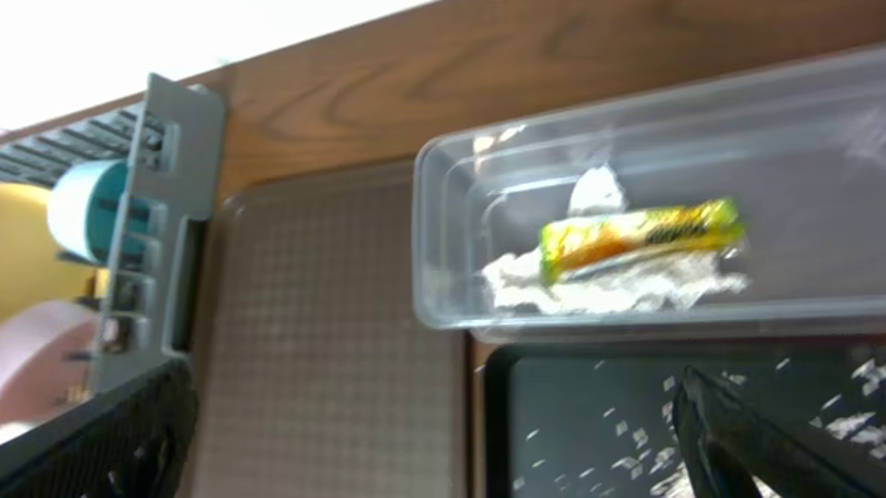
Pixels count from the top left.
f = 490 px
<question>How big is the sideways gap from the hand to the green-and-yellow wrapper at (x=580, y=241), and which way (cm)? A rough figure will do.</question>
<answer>11cm right, roughly.</answer>
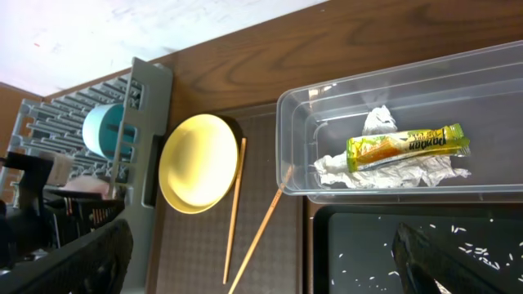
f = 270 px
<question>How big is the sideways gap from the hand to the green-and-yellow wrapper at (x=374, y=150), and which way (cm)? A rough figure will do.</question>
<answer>14cm right, roughly.</answer>
